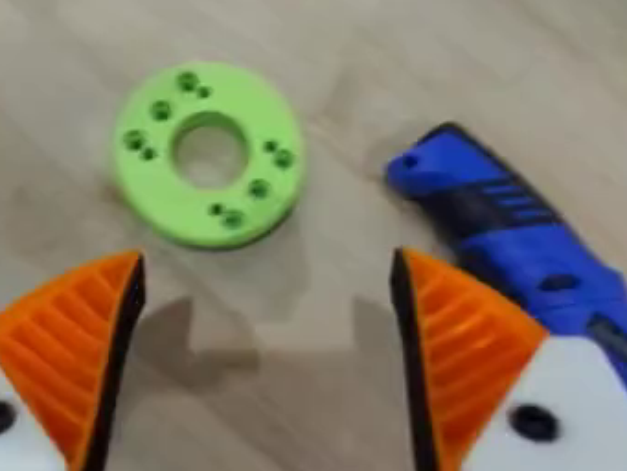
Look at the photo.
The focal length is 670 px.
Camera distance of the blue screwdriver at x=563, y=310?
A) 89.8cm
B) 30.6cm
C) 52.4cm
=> B
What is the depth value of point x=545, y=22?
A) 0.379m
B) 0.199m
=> A
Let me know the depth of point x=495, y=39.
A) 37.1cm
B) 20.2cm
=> A
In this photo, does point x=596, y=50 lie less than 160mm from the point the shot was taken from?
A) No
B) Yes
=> A
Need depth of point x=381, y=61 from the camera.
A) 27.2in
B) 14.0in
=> B
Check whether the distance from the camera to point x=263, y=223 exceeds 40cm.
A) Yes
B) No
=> B
